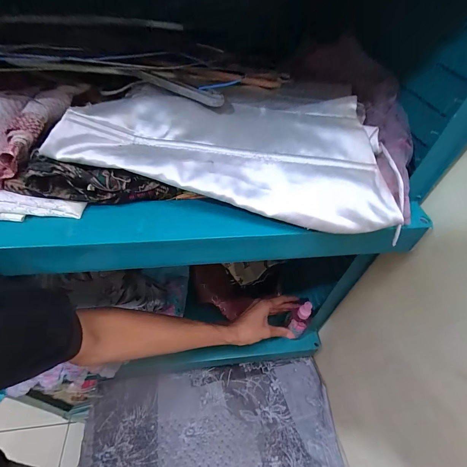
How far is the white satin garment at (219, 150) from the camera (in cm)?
28.1
